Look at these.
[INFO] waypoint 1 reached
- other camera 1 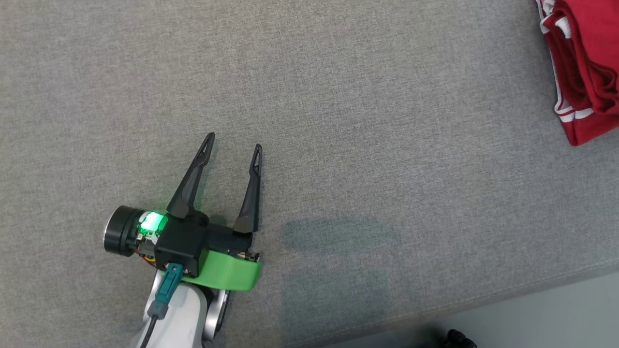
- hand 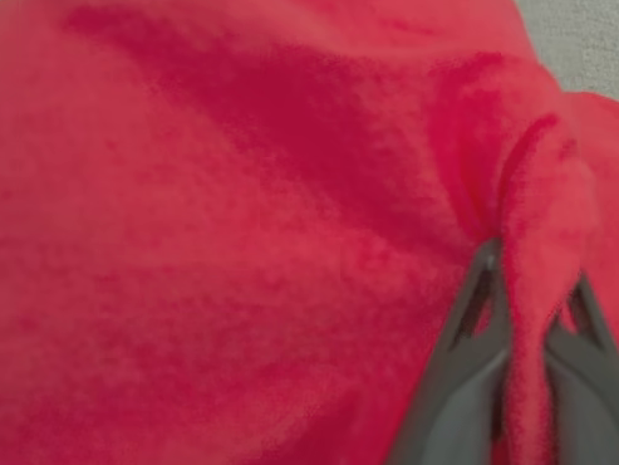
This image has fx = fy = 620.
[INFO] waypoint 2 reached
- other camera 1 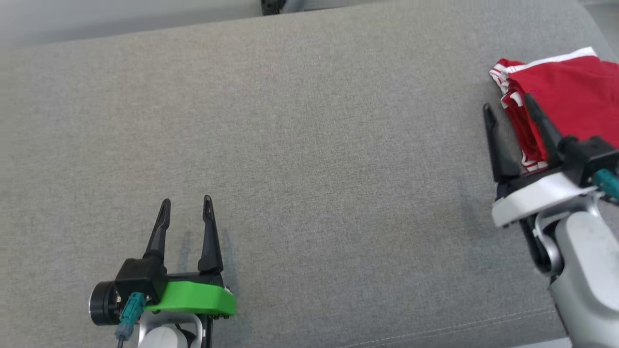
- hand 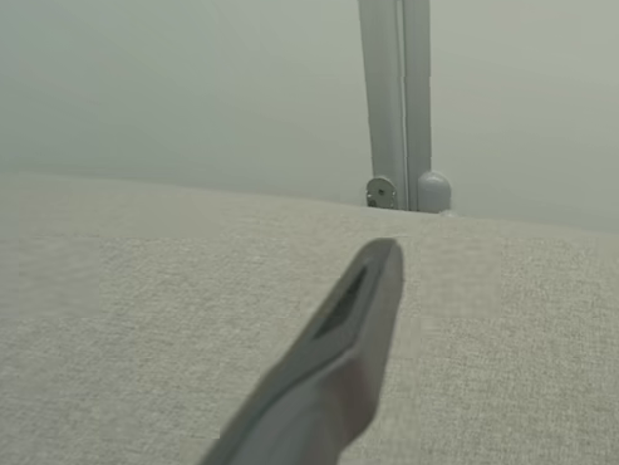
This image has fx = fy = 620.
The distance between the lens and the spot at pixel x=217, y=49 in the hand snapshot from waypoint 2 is 754 millimetres.
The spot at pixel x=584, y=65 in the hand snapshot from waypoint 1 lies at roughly 217 millimetres from the camera.
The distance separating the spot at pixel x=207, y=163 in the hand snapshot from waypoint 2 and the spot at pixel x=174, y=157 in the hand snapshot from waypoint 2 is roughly 45 millimetres.
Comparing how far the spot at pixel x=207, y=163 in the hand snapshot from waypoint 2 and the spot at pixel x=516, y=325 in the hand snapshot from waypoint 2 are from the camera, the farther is the spot at pixel x=207, y=163 in the hand snapshot from waypoint 2.
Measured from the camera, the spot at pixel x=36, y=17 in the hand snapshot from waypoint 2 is 826 millimetres away.
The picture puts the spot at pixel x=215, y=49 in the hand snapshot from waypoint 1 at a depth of 132 millimetres.
